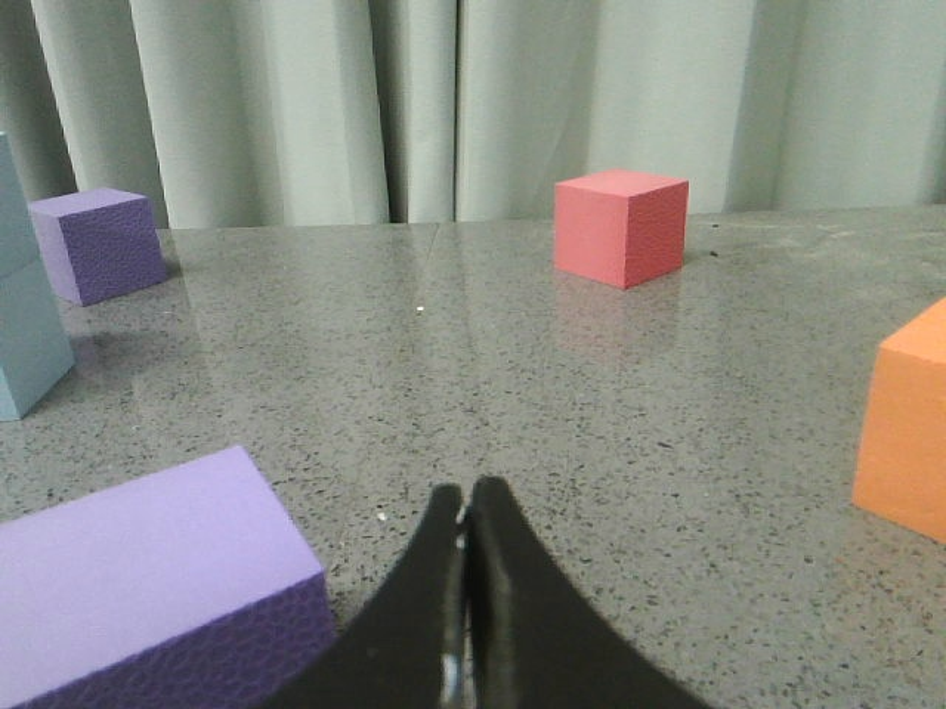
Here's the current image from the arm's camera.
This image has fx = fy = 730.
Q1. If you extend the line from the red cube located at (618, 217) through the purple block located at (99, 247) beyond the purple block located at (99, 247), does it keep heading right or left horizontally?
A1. Left.

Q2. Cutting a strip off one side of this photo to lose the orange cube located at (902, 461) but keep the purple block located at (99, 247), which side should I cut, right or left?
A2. Right.

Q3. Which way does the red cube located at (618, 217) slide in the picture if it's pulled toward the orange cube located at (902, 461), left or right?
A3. Right.

